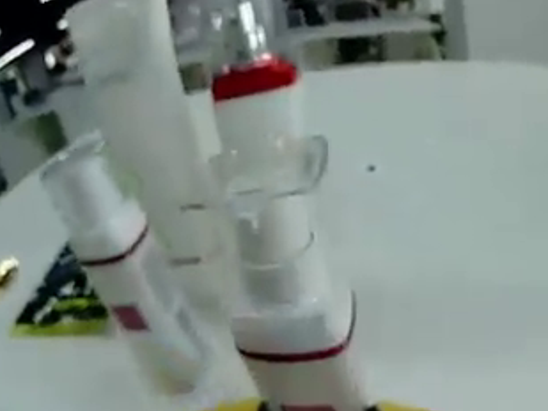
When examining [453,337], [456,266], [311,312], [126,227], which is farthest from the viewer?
[456,266]

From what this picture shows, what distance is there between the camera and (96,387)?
19.4 centimetres

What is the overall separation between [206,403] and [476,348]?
142mm

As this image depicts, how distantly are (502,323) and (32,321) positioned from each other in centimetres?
33.8

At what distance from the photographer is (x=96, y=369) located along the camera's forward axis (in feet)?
0.675

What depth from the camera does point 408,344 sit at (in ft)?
0.585

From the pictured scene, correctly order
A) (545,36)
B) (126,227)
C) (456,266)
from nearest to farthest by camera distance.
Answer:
1. (126,227)
2. (456,266)
3. (545,36)

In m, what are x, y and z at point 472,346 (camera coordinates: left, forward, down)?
(-0.102, 0.166, 0.072)

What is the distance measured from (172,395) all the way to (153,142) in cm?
13.1

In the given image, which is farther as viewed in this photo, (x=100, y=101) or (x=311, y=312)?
(x=100, y=101)

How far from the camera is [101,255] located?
13.6 cm

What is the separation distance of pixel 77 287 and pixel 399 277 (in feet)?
0.812

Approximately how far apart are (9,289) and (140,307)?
27.3 cm

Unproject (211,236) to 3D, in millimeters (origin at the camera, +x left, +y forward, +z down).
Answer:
(34, 203, 16)

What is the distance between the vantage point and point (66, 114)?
8.605 ft

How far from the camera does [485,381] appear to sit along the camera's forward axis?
5.74 inches

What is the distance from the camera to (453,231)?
25.1cm

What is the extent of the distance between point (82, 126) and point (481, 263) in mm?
2994

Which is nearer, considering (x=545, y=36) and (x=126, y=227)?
(x=126, y=227)

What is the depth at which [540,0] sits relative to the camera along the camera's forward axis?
5.233 ft

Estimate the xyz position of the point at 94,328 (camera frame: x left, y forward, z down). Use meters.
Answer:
(0.127, 0.230, 0.081)

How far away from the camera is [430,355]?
0.169 meters

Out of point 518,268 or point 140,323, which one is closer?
point 140,323
